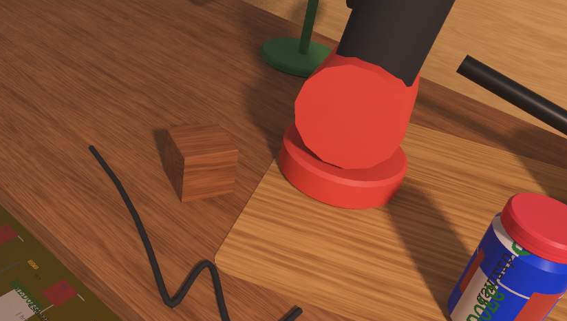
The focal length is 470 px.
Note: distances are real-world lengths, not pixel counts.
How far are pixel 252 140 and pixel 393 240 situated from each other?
19.5 cm

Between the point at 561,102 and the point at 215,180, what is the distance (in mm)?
777

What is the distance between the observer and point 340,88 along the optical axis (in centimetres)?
40.8

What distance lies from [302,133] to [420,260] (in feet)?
0.512

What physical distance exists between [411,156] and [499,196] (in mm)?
107

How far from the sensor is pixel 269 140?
1.785 ft

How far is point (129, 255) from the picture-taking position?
0.369 m

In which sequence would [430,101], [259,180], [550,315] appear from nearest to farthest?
1. [550,315]
2. [259,180]
3. [430,101]

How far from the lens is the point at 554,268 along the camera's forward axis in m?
0.299

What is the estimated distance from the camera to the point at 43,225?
381 mm

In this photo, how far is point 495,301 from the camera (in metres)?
0.326

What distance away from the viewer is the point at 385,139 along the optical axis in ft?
1.367

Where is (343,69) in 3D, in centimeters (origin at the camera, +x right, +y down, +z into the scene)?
(5.1, -7.6, 39.9)

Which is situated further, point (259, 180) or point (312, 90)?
point (259, 180)

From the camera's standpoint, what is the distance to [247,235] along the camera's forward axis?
0.409 m

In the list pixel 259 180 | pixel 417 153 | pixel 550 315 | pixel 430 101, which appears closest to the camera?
pixel 550 315

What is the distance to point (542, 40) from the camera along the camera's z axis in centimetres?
89.3

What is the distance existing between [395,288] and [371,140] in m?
0.128

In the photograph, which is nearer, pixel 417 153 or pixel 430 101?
pixel 417 153

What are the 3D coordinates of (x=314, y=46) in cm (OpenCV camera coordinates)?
(5.1, -18.8, 78.1)

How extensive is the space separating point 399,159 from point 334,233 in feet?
0.378

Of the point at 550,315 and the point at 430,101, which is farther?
the point at 430,101

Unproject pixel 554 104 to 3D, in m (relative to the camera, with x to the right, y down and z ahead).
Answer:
(0.285, -0.059, 0.498)
